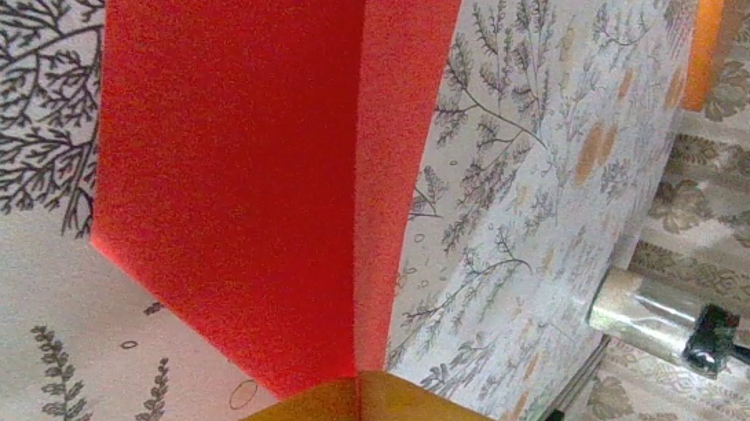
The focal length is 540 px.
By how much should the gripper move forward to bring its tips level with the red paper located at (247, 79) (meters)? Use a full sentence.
The axial distance from the jaws to the red paper located at (247, 79) is 0.013 m.
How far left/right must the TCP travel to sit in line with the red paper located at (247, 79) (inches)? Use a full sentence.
Lining my fingers up with the red paper located at (247, 79) takes a sideways move of 0.7 in left.
